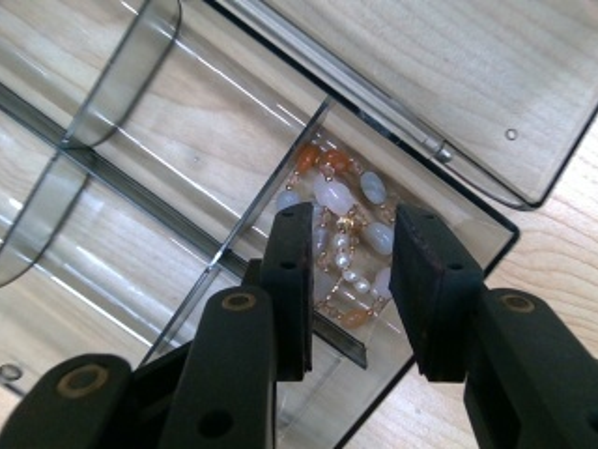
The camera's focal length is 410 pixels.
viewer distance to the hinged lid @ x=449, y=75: 139 mm
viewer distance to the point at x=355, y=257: 148 mm
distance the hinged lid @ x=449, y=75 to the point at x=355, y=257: 72 mm
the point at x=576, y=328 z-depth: 147 mm
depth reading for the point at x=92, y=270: 163 mm
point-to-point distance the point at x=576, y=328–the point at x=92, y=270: 188 mm
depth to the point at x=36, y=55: 151 mm
